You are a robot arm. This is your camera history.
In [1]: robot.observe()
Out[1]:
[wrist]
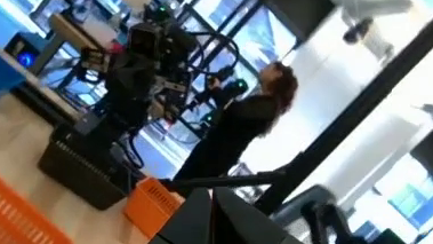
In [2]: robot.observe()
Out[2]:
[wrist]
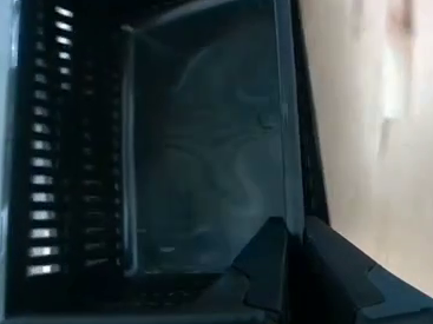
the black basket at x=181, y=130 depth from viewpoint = 0.2 m
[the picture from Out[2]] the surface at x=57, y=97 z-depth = 0.2 m
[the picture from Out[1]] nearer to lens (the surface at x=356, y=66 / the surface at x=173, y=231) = the surface at x=173, y=231
